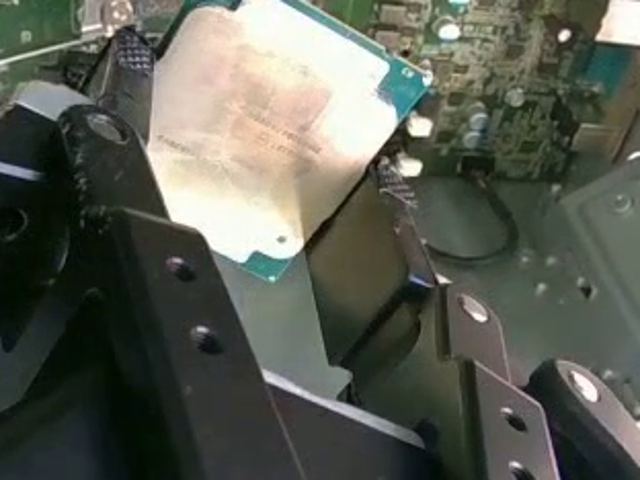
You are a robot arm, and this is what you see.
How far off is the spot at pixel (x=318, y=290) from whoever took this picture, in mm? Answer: Close to 150 mm.
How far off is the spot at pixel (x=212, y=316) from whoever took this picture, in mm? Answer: Close to 81 mm.
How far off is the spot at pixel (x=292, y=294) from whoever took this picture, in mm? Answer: Close to 301 mm.
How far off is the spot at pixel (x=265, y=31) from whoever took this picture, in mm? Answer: Close to 131 mm.
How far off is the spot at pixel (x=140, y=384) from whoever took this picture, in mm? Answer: Close to 72 mm.
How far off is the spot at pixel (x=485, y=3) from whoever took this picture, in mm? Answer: Close to 319 mm.
